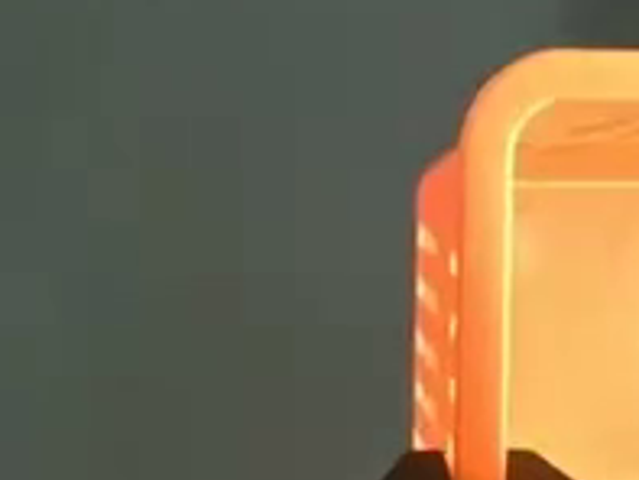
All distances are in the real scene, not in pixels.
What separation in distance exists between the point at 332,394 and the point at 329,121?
0.081 meters

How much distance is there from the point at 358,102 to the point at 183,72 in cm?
5.2

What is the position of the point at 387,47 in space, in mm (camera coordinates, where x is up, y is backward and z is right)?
(58, -330, 21)

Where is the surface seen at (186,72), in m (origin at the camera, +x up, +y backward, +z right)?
(0.047, -0.313, -0.037)

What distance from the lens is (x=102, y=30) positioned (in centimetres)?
30.9

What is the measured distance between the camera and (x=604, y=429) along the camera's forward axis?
0.191 meters

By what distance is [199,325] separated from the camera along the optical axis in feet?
0.989

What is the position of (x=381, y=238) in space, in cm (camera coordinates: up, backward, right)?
(0.0, -31.9, 1.9)

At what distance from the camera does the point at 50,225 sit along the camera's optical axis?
296mm

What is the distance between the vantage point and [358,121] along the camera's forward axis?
324mm

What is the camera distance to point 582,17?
1.146ft

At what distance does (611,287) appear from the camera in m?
0.192

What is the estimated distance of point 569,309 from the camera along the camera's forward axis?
19.0 cm

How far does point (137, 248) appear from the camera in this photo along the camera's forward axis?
0.301 m
